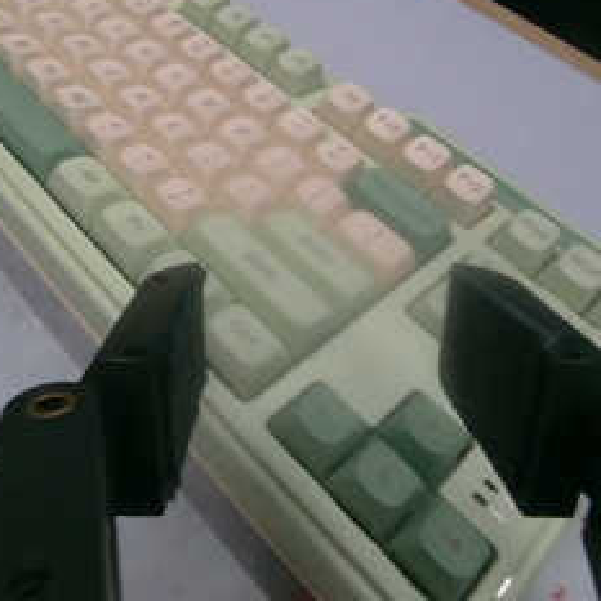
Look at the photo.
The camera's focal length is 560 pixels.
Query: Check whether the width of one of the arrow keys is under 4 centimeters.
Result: Yes
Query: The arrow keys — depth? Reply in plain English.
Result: I'd estimate 12.8 centimeters.
